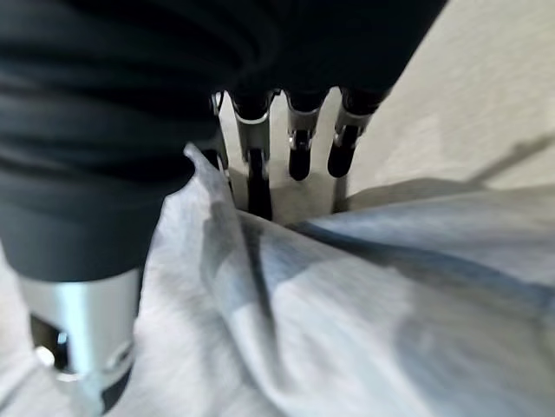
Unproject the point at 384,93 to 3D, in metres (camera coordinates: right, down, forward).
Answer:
(0.046, -0.049, 0.105)

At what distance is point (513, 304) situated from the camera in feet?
0.380

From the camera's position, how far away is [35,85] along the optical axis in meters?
0.041

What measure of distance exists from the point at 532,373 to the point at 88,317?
0.490ft

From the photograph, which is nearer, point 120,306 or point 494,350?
point 120,306

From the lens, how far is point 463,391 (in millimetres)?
101

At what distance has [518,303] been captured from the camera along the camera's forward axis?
0.380 feet

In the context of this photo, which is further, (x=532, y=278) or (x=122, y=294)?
(x=532, y=278)

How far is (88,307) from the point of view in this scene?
63mm

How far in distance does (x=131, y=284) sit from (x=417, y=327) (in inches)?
4.33

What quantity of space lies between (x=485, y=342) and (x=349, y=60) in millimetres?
117

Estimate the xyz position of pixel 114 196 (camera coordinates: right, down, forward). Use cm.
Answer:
(-2.9, -0.5, 5.2)

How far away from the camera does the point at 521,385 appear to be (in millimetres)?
98

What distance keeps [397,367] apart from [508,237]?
0.263 feet

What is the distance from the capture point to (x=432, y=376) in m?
0.104

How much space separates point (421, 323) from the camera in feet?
0.374

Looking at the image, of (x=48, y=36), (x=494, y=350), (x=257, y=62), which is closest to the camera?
(x=48, y=36)

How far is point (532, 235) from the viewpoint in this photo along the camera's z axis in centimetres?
12.4

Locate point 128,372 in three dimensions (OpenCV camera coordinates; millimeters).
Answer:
(-43, 47, 86)

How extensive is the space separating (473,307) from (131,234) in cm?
13.5

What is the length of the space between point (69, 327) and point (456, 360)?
0.427ft

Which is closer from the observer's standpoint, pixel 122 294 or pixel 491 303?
pixel 122 294

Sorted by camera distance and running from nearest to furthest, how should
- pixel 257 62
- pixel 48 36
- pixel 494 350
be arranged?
pixel 48 36 < pixel 257 62 < pixel 494 350
